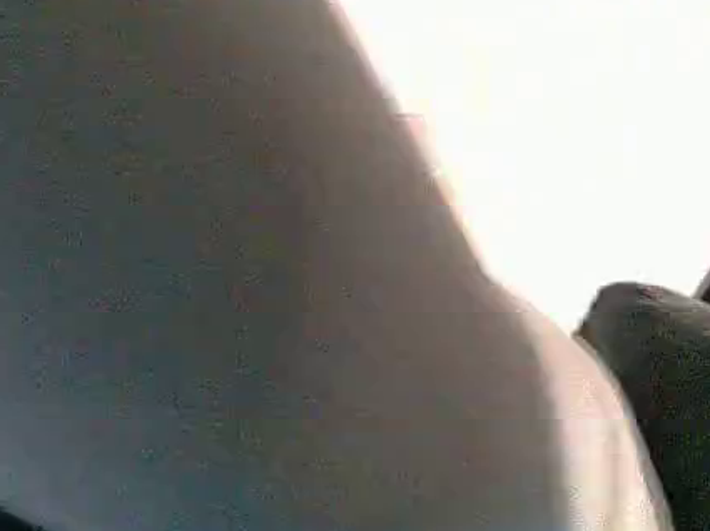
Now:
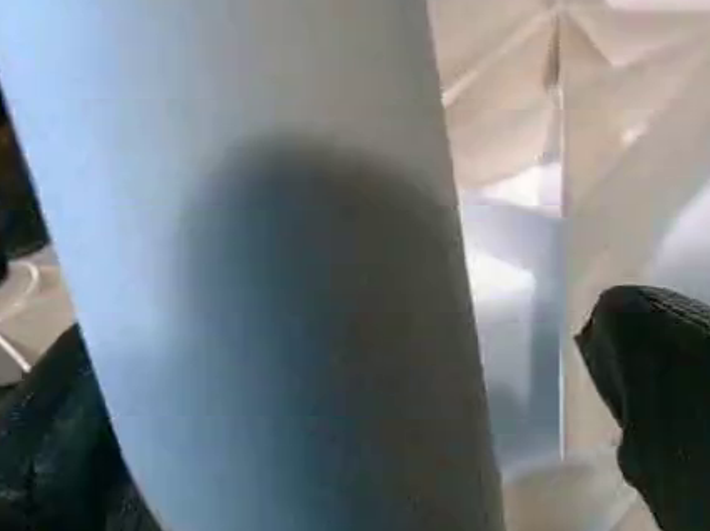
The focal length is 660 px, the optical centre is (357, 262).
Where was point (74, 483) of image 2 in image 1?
on the gripper
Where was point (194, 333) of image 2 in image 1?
out of view
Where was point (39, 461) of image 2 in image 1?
on the gripper
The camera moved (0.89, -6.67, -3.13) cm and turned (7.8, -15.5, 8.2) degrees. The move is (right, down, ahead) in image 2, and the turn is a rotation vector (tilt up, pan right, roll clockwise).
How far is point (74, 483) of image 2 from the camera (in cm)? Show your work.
In image 1: it moves with the camera, so can't triangulate
Estimated depth ≈ 6.1 cm
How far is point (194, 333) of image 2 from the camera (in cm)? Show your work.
In image 1: out of view, so can't triangulate
Estimated depth ≈ 5.4 cm
